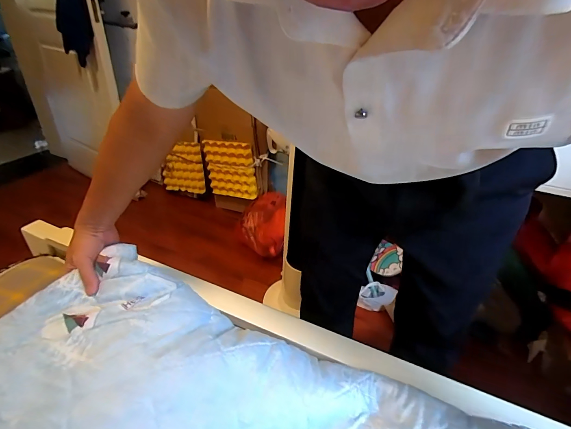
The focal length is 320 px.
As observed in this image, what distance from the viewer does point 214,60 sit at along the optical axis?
279 mm

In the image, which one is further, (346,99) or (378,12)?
(346,99)

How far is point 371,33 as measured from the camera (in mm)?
200

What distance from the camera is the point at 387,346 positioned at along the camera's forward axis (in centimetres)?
116.8

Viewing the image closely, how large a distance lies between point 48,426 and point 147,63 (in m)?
0.462

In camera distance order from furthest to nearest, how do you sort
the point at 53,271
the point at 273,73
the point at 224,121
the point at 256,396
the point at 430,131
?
the point at 224,121, the point at 53,271, the point at 256,396, the point at 273,73, the point at 430,131

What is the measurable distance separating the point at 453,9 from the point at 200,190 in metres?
1.770

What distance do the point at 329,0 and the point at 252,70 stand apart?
0.110 m

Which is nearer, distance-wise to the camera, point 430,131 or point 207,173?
point 430,131

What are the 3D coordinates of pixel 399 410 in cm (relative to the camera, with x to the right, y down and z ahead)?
(16.7, 28.7, 47.2)

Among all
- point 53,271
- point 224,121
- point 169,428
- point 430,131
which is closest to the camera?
point 430,131

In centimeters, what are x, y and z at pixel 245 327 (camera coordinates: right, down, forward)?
(-7.2, 20.4, 58.3)

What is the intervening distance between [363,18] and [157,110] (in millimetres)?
325

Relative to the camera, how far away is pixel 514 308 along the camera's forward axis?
3.808 ft

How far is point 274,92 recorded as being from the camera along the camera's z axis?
0.308 m

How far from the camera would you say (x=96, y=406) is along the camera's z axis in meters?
0.421

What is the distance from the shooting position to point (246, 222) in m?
1.506

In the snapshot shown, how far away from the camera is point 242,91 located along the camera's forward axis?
1.022 ft

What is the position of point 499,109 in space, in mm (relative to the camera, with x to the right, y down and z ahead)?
(139, -68, 210)

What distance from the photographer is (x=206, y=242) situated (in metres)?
1.798

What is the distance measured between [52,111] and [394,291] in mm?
2230

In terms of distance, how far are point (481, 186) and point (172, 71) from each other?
42.5cm

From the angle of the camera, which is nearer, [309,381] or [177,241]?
[309,381]
